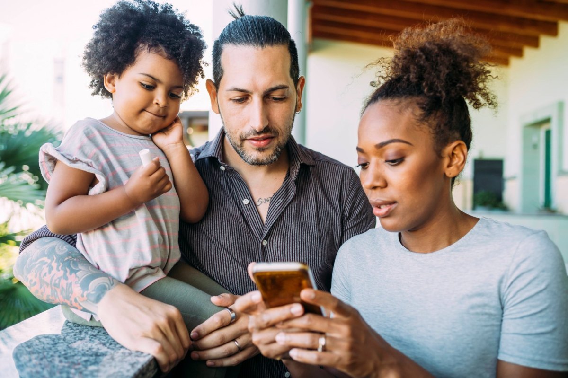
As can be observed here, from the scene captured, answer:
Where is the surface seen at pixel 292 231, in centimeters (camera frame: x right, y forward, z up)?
(4, 222, -19)

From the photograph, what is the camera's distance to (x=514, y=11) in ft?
27.7

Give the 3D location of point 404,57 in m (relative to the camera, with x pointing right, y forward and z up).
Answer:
(0.43, 1.79, 0.47)

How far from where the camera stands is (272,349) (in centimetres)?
138

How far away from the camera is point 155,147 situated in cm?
202

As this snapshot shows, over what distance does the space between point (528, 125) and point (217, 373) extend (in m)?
10.9

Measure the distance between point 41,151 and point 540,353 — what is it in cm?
168

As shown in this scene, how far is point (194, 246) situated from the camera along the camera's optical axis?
218cm

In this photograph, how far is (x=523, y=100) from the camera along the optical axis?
1103 cm

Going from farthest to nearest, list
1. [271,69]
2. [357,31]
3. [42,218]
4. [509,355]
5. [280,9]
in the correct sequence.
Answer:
[357,31]
[42,218]
[280,9]
[271,69]
[509,355]

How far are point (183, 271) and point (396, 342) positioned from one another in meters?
0.88

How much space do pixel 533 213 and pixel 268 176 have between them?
855 cm

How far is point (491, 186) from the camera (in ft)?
38.5

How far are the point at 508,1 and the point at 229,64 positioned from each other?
306 inches

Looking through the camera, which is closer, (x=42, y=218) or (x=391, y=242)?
(x=391, y=242)

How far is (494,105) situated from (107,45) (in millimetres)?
1528

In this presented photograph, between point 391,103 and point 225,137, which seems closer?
point 391,103

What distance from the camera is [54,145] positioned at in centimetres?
397

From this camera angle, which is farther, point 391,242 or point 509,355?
point 391,242

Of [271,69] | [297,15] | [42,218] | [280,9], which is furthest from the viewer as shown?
[297,15]

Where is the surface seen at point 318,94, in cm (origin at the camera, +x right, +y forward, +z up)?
(87, 1259, 235)

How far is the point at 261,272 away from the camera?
1.17 metres

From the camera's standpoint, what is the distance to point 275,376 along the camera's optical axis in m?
2.06
